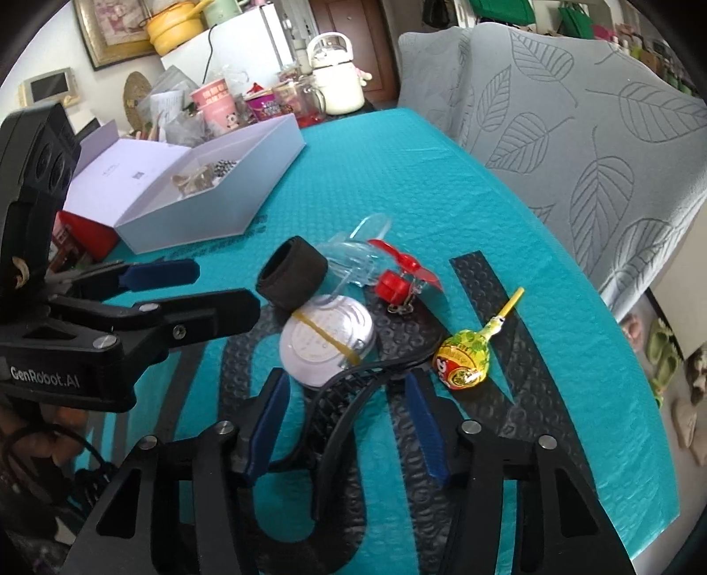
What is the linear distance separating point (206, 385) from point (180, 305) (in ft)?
0.308

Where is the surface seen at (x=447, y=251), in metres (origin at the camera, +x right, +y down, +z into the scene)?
(0.068, -0.035, 0.174)

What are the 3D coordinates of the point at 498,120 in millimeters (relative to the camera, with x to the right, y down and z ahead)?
(229, -276, 299)

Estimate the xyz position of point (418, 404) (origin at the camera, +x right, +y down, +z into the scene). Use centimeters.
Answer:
(2.7, 3.8, 9.5)

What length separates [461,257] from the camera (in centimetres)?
16.7

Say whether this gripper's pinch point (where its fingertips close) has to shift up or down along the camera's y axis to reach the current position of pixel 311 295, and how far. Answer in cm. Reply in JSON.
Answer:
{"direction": "up", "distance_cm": 4.0}

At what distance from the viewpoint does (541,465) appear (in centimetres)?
5.1

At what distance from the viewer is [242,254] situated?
8.91 inches

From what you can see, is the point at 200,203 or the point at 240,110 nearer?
the point at 200,203

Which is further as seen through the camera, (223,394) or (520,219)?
(520,219)

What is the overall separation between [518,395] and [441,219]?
0.139 metres

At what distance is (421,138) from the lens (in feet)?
0.927

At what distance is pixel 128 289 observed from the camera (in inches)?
5.10

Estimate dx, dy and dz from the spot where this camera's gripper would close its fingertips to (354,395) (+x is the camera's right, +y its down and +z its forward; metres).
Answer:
(0.002, 0.008, -0.004)

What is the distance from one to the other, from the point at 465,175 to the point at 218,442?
0.865 feet

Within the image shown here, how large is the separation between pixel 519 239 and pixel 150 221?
366 millimetres

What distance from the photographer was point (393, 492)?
0.098 metres

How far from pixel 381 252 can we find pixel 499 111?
36.0cm

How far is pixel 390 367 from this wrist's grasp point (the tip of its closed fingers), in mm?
21

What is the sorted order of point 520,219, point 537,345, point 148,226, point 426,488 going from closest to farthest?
point 426,488 → point 537,345 → point 520,219 → point 148,226

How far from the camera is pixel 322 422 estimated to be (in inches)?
4.76

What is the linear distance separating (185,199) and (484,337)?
272mm

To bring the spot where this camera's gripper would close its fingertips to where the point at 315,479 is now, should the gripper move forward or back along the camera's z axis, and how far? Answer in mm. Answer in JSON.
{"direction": "back", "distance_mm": 20}

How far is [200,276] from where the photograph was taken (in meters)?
0.225

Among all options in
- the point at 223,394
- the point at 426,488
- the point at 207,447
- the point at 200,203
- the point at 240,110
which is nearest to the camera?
the point at 207,447

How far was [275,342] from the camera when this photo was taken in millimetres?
163

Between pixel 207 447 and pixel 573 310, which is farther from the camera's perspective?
pixel 573 310
